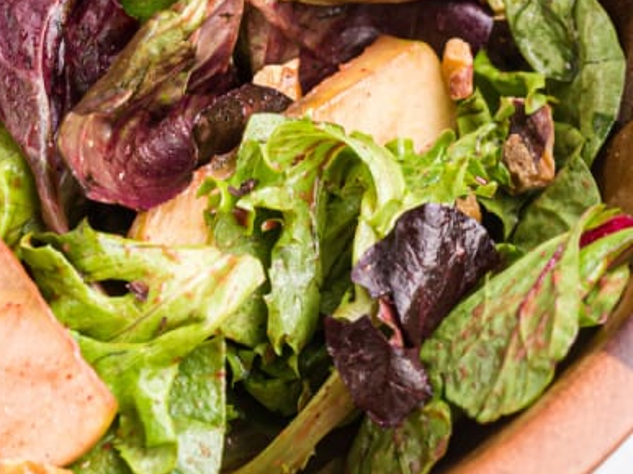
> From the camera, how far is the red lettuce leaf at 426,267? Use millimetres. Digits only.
483
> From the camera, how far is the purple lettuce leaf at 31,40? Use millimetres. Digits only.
502
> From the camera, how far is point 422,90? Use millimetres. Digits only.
514
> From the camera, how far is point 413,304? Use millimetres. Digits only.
480
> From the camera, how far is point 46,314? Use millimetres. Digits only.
482
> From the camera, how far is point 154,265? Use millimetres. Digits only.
486
